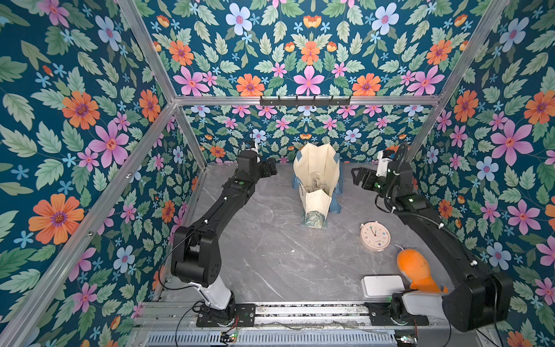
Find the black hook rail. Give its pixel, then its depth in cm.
(290, 102), 93.9 cm
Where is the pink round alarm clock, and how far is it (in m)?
(375, 236), 0.925 m
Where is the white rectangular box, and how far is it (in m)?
(373, 286), 0.785 m
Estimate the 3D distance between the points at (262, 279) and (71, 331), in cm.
53.7
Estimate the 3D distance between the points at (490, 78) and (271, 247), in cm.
102.8
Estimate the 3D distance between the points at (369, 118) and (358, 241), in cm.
59.0
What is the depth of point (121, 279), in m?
0.701
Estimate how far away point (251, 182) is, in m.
0.681
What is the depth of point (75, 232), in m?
0.539
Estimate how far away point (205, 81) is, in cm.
89.7
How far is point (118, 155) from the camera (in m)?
0.693
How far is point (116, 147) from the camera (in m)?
0.681
